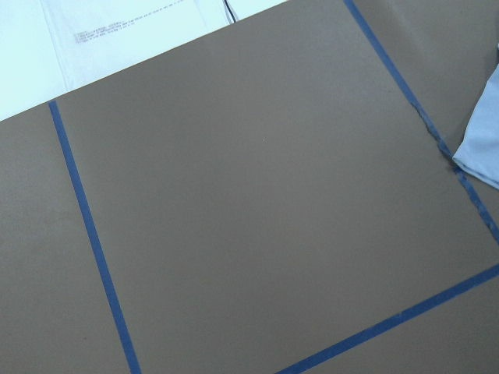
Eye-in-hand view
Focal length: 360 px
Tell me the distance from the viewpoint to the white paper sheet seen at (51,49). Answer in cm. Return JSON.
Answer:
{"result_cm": 62.0}
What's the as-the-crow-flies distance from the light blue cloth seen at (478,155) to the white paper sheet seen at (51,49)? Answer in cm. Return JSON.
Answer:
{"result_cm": 67.1}
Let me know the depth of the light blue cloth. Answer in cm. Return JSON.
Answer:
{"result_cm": 42.7}
